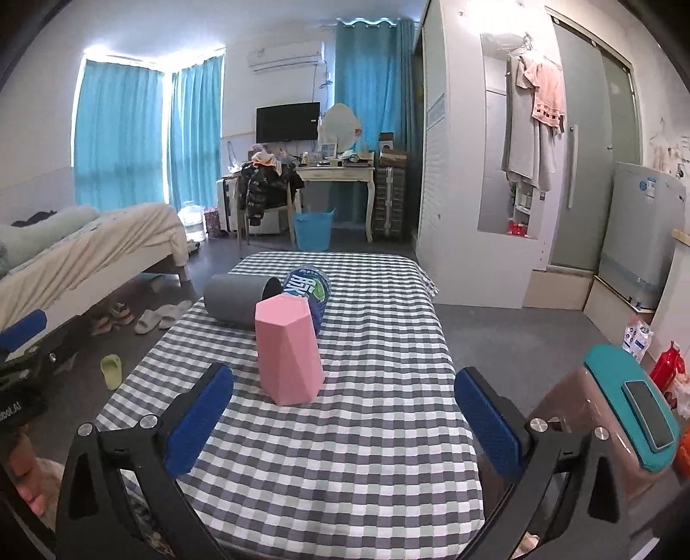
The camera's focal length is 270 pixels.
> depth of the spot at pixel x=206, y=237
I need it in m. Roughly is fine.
2.7
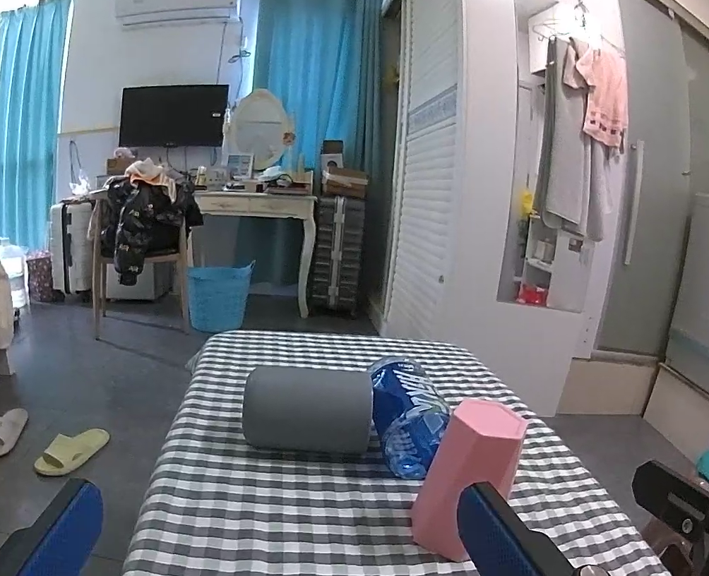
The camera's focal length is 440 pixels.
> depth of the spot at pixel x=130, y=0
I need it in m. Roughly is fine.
2.3
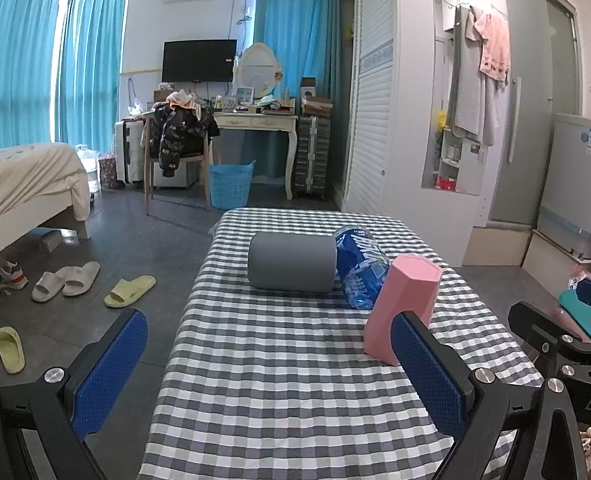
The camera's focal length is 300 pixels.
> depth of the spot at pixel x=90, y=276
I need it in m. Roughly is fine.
1.1
